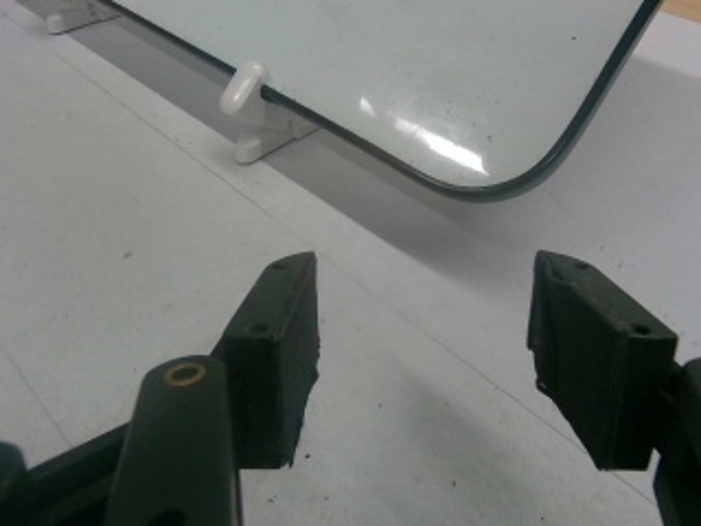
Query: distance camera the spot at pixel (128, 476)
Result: ~5.1 cm
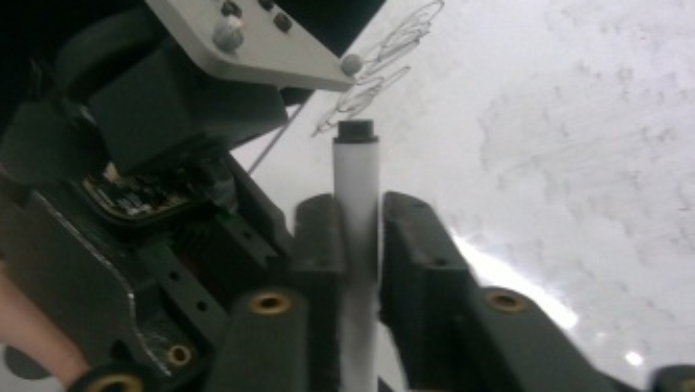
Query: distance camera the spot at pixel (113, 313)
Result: ~10.3 cm
